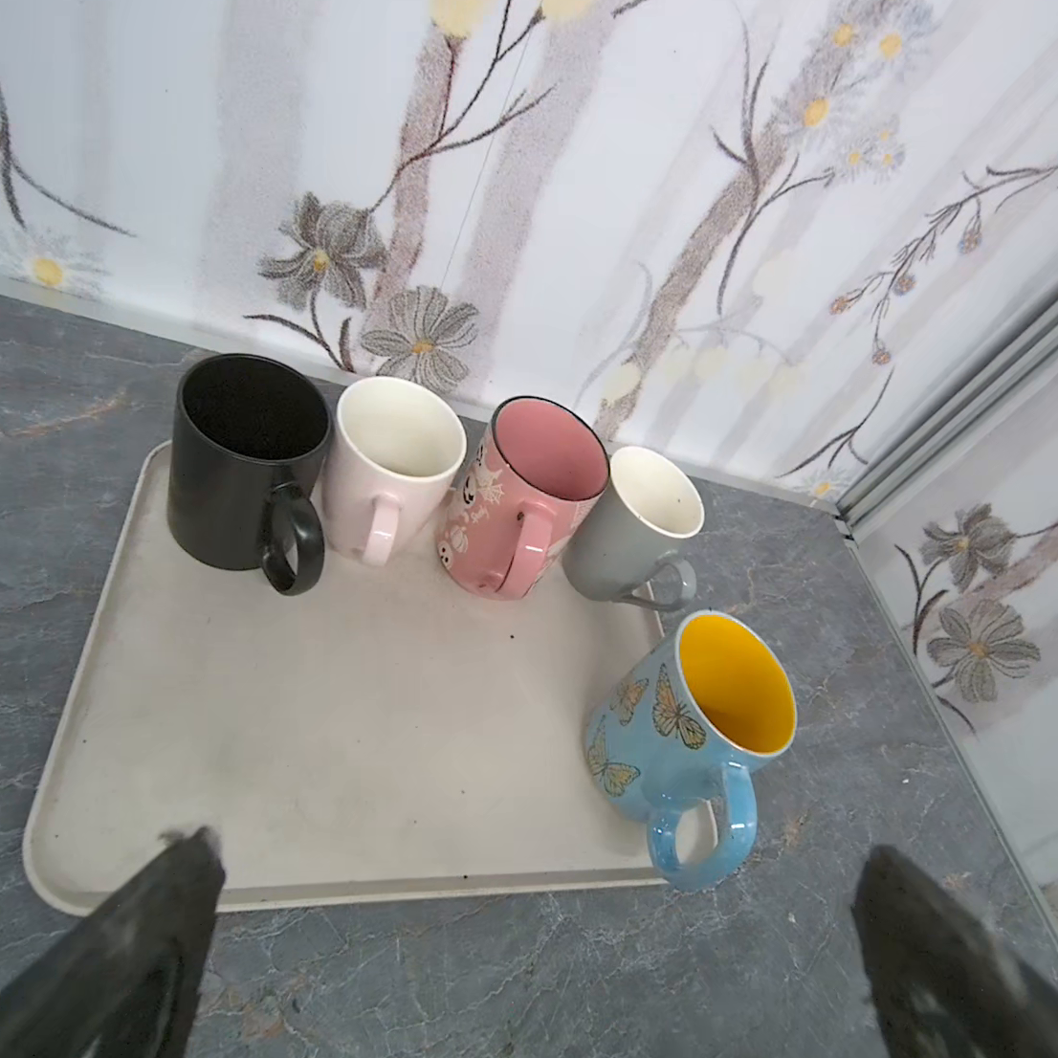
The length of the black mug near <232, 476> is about 4.8 inches.
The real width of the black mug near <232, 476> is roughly 3.1 inches.
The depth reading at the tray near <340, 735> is 14.5 inches.
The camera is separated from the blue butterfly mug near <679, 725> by 13.9 inches.
